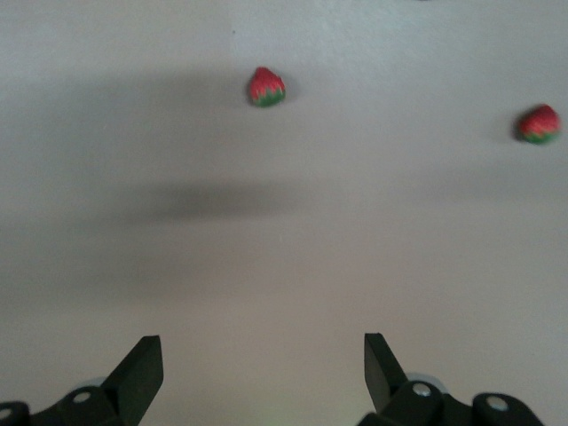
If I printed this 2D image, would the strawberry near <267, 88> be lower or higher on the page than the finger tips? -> higher
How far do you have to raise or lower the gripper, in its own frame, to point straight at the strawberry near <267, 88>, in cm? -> up 16 cm
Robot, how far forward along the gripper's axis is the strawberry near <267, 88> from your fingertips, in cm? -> about 17 cm
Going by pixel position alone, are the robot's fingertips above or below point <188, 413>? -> above
